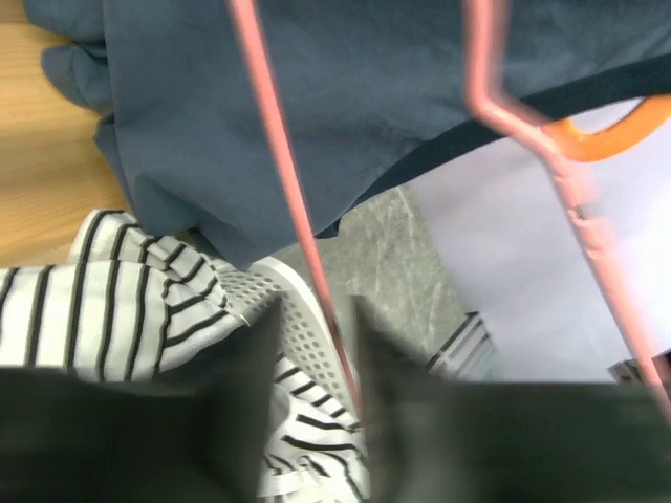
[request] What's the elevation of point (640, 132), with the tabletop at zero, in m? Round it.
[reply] approximately 0.37 meters
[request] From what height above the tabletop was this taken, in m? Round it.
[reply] approximately 0.39 meters
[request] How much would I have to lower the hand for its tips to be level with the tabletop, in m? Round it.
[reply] approximately 0.27 meters
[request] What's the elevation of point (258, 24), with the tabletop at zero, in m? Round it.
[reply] approximately 0.21 meters
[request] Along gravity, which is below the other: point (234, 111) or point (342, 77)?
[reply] point (234, 111)
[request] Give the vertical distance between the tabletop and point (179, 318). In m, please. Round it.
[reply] approximately 0.12 meters
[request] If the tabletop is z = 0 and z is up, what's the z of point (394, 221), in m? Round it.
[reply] approximately 0.00 meters
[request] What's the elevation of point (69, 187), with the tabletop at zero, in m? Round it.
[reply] approximately 0.00 meters
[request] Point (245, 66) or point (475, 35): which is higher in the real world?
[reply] point (475, 35)
